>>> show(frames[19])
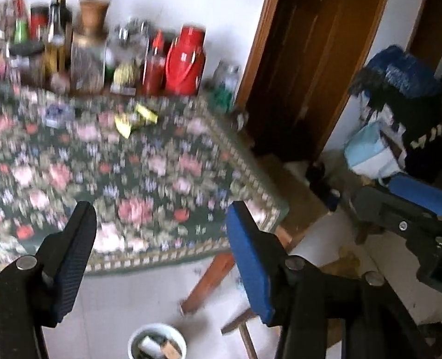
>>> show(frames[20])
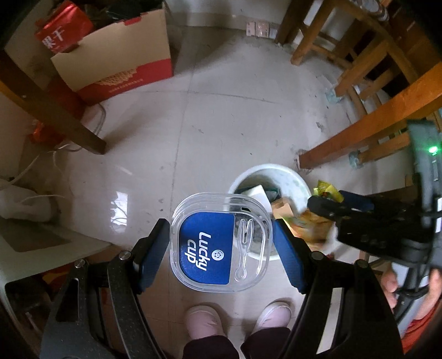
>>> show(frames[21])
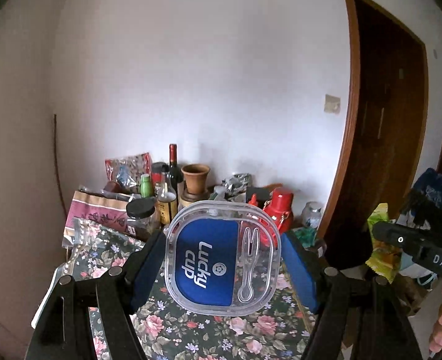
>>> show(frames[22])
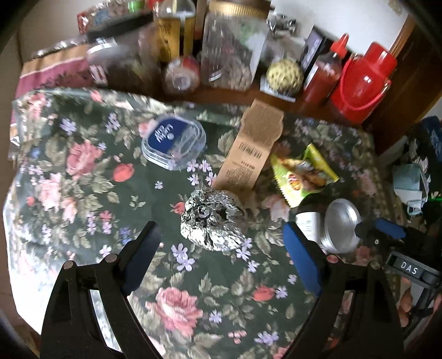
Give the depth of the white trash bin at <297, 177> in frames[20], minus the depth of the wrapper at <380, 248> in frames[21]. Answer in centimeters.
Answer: 18.5
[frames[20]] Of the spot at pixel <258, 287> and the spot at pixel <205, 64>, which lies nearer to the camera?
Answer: spot at pixel <258, 287>
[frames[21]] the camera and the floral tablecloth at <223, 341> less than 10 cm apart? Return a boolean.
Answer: false
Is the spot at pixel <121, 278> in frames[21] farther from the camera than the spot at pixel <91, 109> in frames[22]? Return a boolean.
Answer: false
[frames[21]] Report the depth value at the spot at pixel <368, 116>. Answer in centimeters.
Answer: 125.3
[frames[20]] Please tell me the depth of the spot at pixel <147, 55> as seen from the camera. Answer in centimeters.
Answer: 38.5
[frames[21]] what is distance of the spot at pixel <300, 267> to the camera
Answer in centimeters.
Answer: 8.1
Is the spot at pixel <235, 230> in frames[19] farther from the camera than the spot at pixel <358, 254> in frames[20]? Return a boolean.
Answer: false
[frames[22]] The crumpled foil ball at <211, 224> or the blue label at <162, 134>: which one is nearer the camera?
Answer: crumpled foil ball
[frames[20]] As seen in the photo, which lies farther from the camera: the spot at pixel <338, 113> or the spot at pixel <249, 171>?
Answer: spot at pixel <338, 113>
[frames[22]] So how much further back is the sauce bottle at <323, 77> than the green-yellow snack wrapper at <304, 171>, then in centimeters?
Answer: 4.3
